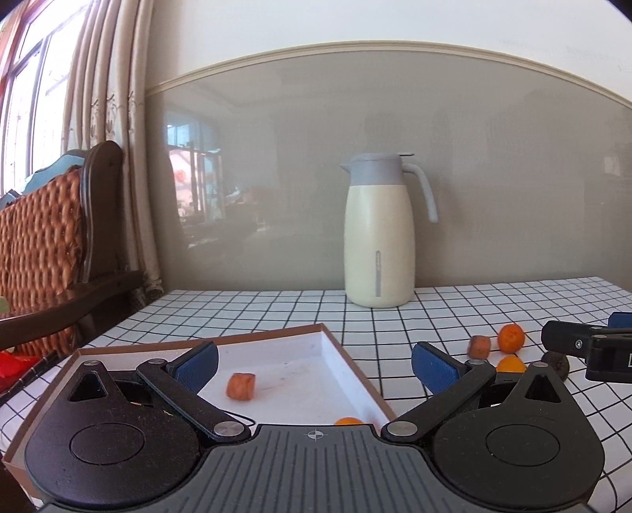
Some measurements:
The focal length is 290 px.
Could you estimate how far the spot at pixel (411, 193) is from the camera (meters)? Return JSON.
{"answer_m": 0.585}
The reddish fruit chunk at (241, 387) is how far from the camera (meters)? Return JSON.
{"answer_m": 0.274}
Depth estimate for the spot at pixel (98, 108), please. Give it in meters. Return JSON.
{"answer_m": 0.546}
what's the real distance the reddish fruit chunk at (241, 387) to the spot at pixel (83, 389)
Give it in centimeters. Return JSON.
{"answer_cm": 22.2}
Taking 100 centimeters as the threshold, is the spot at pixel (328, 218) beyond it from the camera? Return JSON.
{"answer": false}
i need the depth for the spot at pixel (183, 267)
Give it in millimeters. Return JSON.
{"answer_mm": 707}
